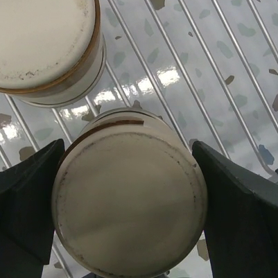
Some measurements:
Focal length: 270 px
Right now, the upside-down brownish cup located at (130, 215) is 5cm from the gripper tips.
